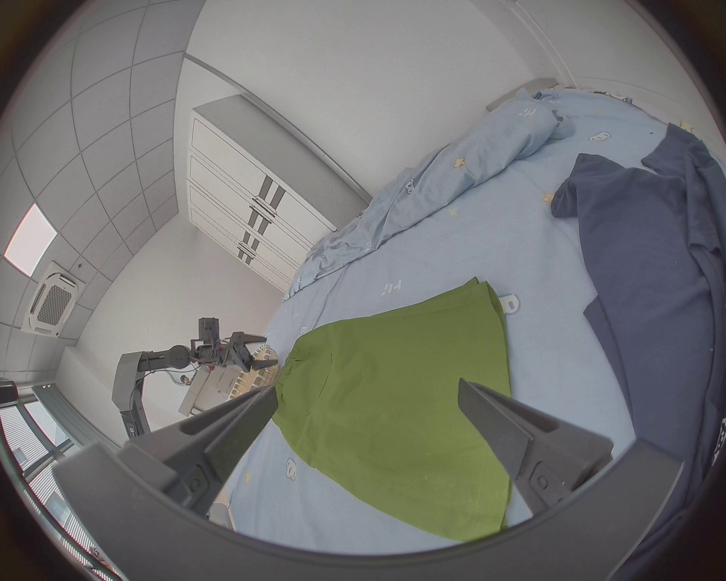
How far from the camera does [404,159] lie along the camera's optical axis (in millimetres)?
1278

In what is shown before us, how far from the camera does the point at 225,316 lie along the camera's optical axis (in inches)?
119.40

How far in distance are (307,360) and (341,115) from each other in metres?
1.609

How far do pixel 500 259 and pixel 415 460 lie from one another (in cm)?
26.9

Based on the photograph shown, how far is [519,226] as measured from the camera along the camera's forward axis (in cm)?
24.0

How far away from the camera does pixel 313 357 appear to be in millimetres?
418

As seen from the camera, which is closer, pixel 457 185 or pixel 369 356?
pixel 369 356

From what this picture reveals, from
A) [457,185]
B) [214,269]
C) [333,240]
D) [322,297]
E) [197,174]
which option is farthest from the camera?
[214,269]

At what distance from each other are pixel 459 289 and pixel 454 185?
316mm

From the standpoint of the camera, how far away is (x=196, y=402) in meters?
2.409

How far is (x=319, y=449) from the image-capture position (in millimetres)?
232

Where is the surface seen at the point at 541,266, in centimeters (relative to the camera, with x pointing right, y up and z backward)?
(21.5, 3.1, -18.4)

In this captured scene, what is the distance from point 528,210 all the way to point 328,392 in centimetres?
43.8

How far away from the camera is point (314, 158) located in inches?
56.21

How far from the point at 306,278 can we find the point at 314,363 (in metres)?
0.732

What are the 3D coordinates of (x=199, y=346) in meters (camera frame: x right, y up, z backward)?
(-0.433, -0.144, -0.419)

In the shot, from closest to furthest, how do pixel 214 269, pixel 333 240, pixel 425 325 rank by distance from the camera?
1. pixel 425 325
2. pixel 333 240
3. pixel 214 269

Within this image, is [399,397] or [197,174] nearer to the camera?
[399,397]

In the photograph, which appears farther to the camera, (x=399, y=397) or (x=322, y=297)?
(x=322, y=297)

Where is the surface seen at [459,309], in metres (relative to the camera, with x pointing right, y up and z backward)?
(0.128, -0.023, -0.243)

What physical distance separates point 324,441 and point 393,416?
0.384ft

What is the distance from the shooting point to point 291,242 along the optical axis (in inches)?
67.29

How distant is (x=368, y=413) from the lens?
9.04 inches
